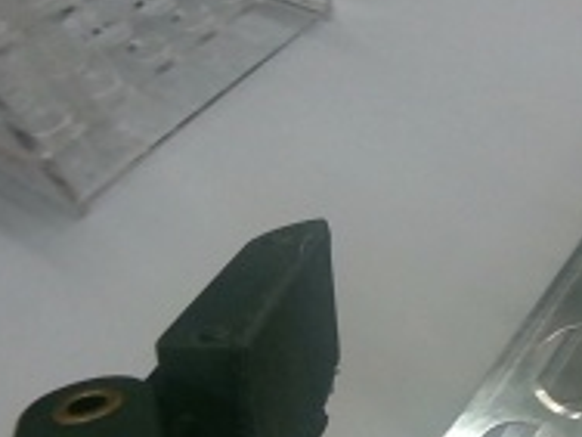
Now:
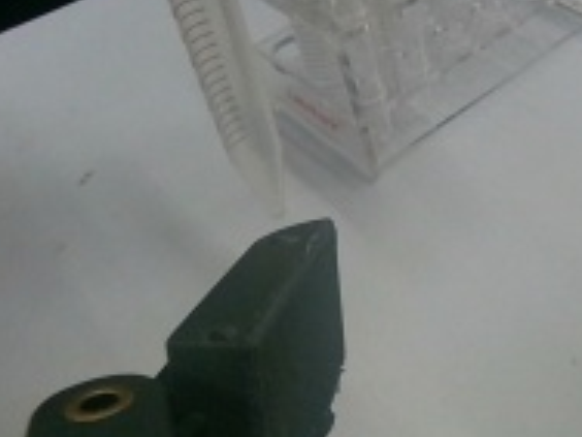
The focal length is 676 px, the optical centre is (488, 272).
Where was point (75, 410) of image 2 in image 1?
on the gripper
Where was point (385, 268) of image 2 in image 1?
[93, 308]
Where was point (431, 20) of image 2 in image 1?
[107, 32]
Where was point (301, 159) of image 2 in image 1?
[2, 205]
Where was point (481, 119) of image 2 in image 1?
[204, 132]
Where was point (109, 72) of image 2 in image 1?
out of view
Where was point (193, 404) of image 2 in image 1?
on the gripper
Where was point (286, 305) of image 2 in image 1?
on the gripper
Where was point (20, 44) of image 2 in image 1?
out of view
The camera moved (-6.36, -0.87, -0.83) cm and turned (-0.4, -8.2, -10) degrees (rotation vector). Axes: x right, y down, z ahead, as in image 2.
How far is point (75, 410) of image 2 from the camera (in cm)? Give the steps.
Match in image 1: it moves with the camera, so can't triangulate
Estimated depth ≈ 6.6 cm
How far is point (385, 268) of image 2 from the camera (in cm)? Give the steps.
Match in image 1: (93, 308)
Lens distortion: small
Without the rotation = (93, 308) rotated by (0.4, 8.2, 10) degrees = (213, 245)
Shift in x = 213 - 385 = -172 px
Pixels from centre = 213 - 488 = -275 px
Depth = (focal length * move right - pixels from centre * move ahead) / shift = (676 * (-6.36) - (-275) * (-0.83)) / (-172) = (-4299.36 - 228.25) / (-172) = -4527.61 / (-172) = 26.3 cm
